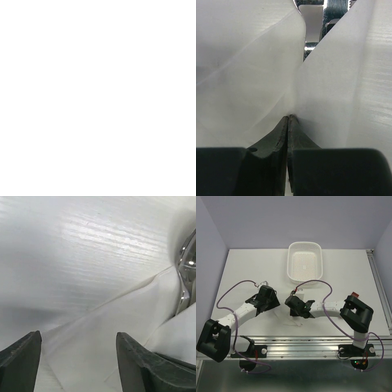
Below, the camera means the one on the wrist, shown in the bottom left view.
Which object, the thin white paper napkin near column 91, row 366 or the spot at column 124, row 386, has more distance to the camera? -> The thin white paper napkin near column 91, row 366, by depth.
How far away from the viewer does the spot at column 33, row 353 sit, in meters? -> It's about 0.126 m away.
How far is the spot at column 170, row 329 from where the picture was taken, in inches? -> It's roughly 9.2 in from the lens.
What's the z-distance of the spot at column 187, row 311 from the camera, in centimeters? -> 23.7 cm.
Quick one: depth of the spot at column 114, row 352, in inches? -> Approximately 8.4 in.
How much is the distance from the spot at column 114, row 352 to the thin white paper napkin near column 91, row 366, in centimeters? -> It's about 2.5 cm.
